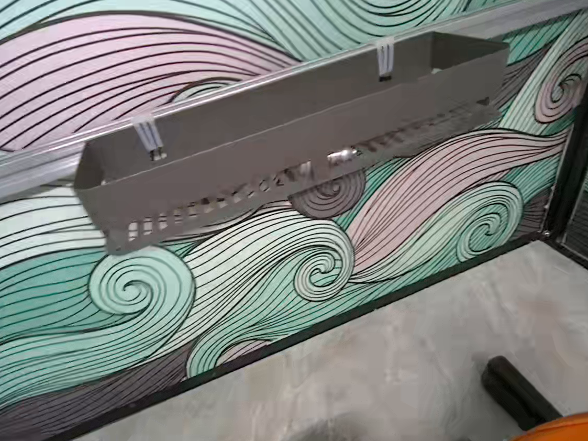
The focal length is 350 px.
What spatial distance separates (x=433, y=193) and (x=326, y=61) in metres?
0.308

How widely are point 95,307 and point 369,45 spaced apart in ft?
1.578

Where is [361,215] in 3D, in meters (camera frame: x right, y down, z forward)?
(0.108, -0.006, 0.581)

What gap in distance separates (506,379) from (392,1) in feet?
1.518

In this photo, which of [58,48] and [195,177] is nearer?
[195,177]

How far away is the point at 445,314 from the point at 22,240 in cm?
62.5

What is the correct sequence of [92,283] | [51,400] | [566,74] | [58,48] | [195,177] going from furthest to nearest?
[566,74], [51,400], [92,283], [58,48], [195,177]

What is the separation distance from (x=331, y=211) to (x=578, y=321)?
16.03 inches

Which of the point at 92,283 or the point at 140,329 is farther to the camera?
the point at 140,329

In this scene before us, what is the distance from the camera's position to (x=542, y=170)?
67.5 centimetres

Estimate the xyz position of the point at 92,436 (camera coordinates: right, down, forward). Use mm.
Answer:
(-318, 320, 516)

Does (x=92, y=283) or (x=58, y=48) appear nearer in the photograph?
(x=58, y=48)

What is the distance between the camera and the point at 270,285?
578 millimetres

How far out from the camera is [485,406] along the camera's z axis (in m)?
0.468

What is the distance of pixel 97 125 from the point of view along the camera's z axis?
38.6cm

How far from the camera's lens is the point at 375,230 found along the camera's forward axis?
0.606 meters

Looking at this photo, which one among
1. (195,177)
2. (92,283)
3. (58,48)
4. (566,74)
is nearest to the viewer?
(195,177)

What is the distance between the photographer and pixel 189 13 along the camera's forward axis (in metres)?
0.376

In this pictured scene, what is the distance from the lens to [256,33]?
408 mm

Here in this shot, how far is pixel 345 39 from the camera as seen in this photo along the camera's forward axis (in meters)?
0.446

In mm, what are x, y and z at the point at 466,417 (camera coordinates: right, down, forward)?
(228, 246, 459)

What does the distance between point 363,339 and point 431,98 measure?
0.382 meters

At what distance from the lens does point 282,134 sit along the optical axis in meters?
0.293
